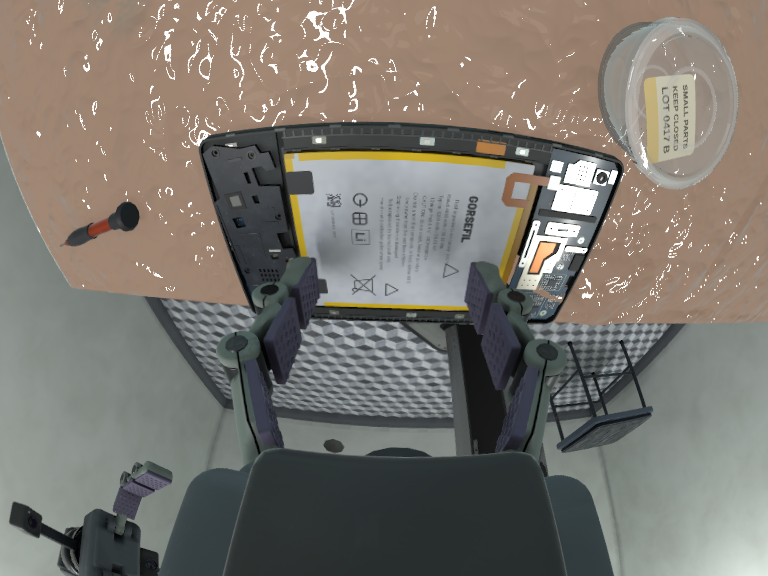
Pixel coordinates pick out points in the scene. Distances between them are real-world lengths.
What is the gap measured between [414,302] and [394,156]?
3.59 inches

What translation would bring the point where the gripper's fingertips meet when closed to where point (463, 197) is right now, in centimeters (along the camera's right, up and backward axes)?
(3.3, 4.5, 0.1)

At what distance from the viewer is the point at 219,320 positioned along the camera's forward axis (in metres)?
1.444

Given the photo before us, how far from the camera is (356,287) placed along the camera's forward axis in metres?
0.182

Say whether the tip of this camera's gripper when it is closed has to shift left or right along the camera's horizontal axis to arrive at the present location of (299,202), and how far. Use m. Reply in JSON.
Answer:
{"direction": "left", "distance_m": 0.045}

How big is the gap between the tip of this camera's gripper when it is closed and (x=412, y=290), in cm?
4.4

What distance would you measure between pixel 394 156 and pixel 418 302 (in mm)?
92

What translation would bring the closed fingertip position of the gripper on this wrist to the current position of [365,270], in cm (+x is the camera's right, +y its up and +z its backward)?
(-1.4, 1.2, -3.3)

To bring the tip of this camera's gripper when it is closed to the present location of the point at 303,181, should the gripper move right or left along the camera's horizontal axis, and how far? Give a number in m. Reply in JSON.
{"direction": "left", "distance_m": 0.041}

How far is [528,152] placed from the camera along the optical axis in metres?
0.120

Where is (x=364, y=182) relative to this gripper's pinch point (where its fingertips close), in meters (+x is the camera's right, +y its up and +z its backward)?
(-0.013, 0.050, 0.004)

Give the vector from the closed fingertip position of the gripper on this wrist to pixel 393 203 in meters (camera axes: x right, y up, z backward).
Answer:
(0.001, 0.042, -0.003)

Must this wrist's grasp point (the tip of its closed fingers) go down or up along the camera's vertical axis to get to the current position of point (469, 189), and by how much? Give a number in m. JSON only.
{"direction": "up", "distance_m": 0.048}

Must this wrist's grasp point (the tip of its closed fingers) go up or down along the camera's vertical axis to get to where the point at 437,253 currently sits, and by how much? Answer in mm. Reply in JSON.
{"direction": "up", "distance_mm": 21}

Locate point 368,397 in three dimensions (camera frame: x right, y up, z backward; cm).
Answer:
(-9.9, -70.0, -192.7)

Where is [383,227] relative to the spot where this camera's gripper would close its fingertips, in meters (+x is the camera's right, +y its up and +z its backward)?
(-0.004, 0.032, -0.013)

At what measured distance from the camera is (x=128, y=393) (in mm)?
1076

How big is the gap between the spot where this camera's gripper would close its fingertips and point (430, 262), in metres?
0.038

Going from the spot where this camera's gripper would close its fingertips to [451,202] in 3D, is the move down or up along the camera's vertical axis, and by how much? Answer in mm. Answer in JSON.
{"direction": "up", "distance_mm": 43}

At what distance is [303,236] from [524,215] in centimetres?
11.3
